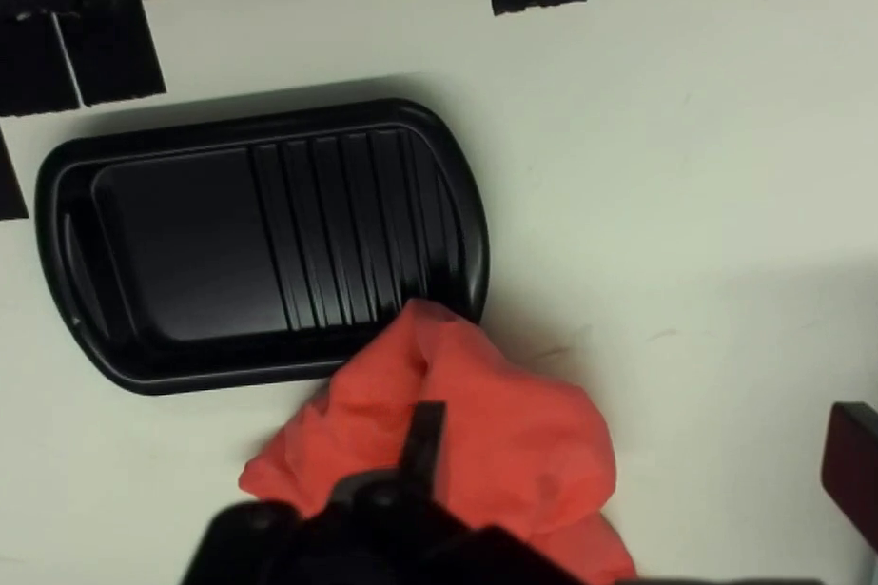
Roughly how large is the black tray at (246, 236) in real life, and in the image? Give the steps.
Actual size ~ 25.7 cm
Opposite edges: (46, 277), (484, 222)
Size in the image = sqrt((484 - 46)**2 + (277 - 222)**2) = 441 px
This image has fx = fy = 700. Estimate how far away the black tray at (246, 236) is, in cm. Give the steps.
Depth = focal length * actual size / size in the image = 700 * 25.7 / 441 = 40.8 cm
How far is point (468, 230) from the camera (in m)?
0.391
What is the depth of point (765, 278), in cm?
41.9
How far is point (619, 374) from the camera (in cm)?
44.4
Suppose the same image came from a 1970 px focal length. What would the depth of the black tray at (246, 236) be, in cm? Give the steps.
Depth = focal length * actual size / size in the image = 1970 * 25.7 / 441 = 114.8 cm
